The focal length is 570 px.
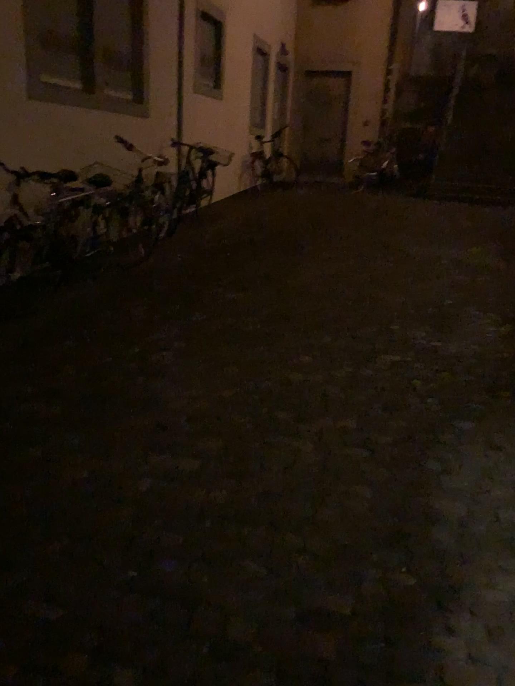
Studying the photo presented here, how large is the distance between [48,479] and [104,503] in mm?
314

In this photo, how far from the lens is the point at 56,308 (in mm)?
4367

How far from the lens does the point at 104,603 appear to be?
1739 mm

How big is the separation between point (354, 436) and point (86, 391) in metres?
1.45

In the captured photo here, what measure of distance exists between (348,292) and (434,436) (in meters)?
2.33

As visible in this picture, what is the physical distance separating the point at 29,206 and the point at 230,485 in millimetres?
3323

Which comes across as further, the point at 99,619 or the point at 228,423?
the point at 228,423

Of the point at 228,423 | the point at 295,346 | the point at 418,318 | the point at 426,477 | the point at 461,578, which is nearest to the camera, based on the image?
the point at 461,578

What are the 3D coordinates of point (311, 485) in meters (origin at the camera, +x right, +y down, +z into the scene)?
(0.22, 0.60, 2.29)

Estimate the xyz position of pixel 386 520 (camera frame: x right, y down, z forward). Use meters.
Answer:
(0.48, 0.68, 2.09)

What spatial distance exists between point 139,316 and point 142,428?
64.7 inches

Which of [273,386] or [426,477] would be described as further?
[273,386]

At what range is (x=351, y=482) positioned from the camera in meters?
2.31

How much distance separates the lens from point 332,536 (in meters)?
2.00

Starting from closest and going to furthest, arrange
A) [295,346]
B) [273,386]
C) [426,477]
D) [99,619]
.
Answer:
[99,619] → [426,477] → [273,386] → [295,346]

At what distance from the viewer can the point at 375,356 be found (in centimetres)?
350

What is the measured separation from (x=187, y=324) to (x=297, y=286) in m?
1.28

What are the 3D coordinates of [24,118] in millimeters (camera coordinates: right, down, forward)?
(-1787, -1675, 4379)

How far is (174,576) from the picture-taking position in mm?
1839

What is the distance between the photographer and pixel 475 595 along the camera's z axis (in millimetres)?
1757

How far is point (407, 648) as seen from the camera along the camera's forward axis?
1.58 metres

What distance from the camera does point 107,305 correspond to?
443cm

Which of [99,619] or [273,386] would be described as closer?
[99,619]
